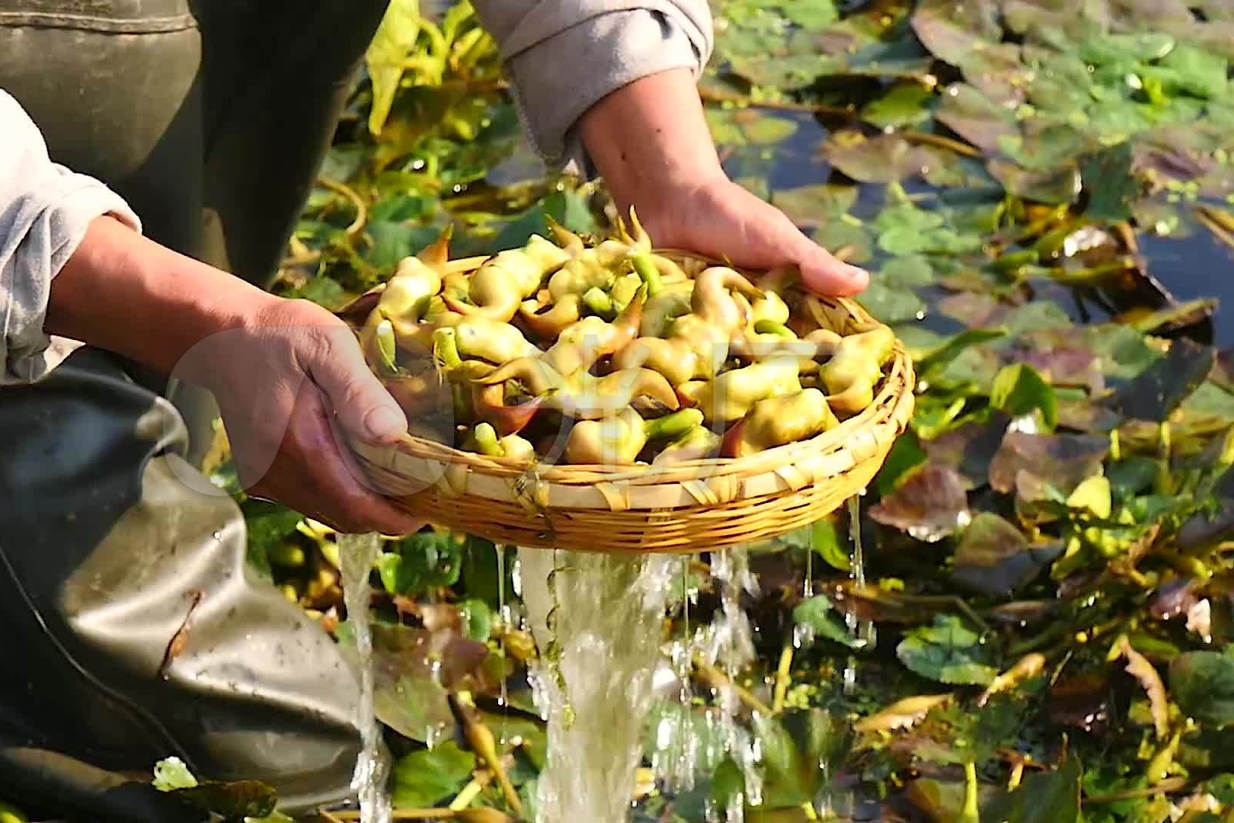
Input: Which is farther from the spot the photo was taken from, the wet leaf near (1047, 460) or the woven bamboo basket? Answer in a sentence.
Output: The more distant is the wet leaf.
Input: What is the true length of the woven bamboo basket, not its size in pixels? Tell me briefly.
Output: 29 cm or so.
